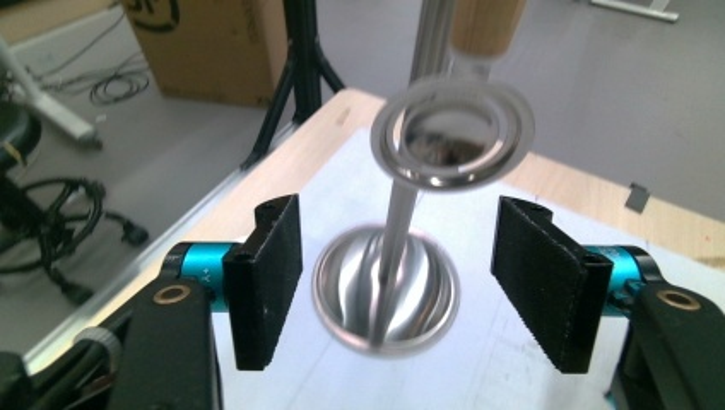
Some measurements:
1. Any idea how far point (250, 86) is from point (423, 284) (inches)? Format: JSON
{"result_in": 52.1}
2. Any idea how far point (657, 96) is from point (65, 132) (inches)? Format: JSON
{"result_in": 100.6}
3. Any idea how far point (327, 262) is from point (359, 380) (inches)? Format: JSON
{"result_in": 4.6}
